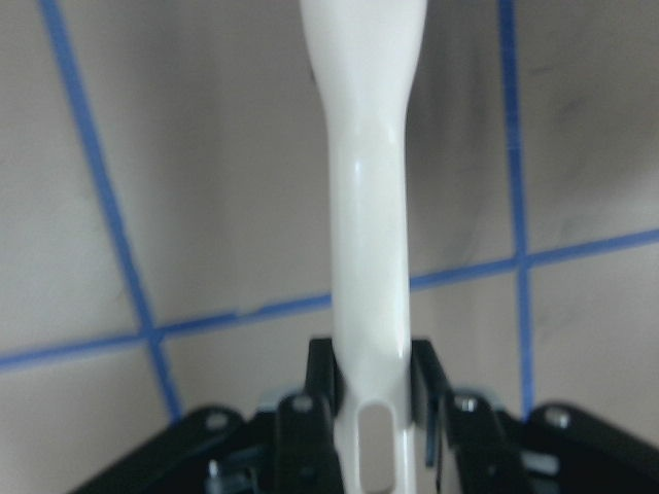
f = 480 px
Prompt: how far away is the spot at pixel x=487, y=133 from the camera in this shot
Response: The spot at pixel x=487, y=133 sits about 28.7 centimetres away.

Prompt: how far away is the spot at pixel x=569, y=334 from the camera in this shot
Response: The spot at pixel x=569, y=334 sits about 34.1 centimetres away.

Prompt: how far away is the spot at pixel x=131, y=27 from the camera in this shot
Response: The spot at pixel x=131, y=27 sits about 24.4 centimetres away.

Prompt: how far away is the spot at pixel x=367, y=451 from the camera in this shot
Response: The spot at pixel x=367, y=451 sits about 24.3 centimetres away.

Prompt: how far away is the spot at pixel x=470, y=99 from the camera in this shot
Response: The spot at pixel x=470, y=99 sits about 27.9 centimetres away.

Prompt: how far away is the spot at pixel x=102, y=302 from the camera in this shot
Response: The spot at pixel x=102, y=302 sits about 28.8 centimetres away.

